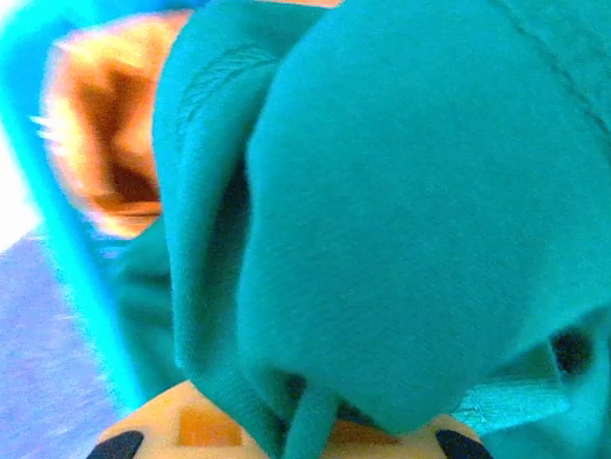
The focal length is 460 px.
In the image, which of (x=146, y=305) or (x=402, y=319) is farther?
(x=146, y=305)

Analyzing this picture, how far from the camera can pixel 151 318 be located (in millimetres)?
190

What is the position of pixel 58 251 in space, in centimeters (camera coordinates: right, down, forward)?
(-10.7, 0.9, 19.3)

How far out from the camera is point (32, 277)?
0.320 m

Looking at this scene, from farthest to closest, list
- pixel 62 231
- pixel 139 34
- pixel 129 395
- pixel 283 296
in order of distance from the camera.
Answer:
1. pixel 62 231
2. pixel 129 395
3. pixel 139 34
4. pixel 283 296

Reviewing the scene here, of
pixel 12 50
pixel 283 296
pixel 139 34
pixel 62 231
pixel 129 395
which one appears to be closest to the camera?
pixel 283 296

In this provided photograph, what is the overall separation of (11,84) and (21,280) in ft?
0.531

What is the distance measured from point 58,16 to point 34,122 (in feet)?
0.183

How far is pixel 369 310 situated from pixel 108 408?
295 millimetres

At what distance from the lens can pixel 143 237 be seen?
0.180 meters

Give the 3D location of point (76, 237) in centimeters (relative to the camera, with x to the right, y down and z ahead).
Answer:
(-10.1, 0.3, 19.5)

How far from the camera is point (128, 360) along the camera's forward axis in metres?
0.179

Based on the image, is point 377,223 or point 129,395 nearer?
point 377,223

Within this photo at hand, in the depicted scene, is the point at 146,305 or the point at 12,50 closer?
the point at 146,305

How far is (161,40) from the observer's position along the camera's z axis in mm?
156

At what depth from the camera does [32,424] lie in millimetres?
302

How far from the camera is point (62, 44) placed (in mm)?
225

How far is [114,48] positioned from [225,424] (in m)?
0.135

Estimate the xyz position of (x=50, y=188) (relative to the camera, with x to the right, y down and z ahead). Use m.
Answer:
(-0.117, -0.019, 0.202)

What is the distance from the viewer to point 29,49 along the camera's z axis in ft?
0.729

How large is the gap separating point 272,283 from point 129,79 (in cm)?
14.3

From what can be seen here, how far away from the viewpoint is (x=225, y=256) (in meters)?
0.064
